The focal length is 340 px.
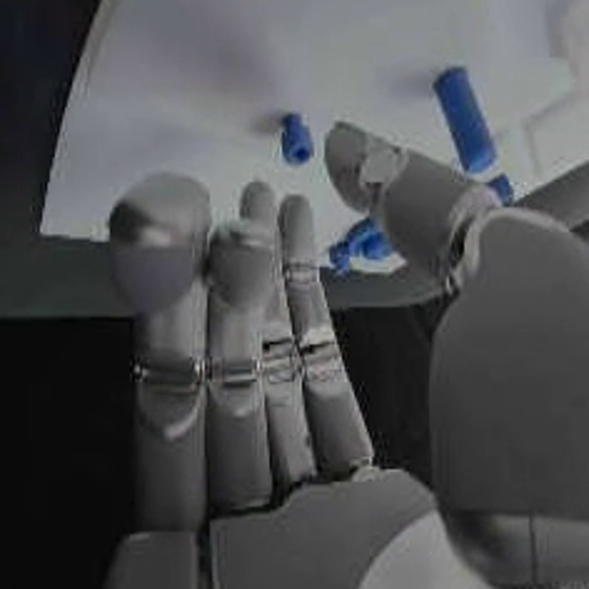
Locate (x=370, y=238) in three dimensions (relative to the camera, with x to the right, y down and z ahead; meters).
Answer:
(0.068, -0.041, 0.297)

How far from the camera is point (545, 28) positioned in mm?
118

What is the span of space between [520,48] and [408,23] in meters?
0.072

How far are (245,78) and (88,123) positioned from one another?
7.1cm

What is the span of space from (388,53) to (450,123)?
0.128 feet

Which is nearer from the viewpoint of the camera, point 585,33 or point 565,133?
point 585,33

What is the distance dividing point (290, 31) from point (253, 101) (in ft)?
0.111

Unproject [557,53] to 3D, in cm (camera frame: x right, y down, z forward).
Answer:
(14.3, -11.2, 13.1)

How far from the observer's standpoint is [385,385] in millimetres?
1214

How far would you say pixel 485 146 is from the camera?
12.2cm

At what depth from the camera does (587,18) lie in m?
0.107

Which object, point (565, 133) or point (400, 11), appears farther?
point (565, 133)

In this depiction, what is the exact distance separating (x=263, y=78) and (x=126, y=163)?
7.9 cm

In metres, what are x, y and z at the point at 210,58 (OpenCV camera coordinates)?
(-0.035, -0.070, 0.117)

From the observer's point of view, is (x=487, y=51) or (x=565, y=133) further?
(x=565, y=133)

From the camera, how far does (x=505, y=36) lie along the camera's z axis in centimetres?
12.5

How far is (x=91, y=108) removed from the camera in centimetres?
12.2

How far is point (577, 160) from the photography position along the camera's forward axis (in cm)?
25.7

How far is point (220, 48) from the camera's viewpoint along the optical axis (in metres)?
0.114

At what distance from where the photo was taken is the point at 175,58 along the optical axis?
4.43 inches

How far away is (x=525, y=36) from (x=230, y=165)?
0.547ft
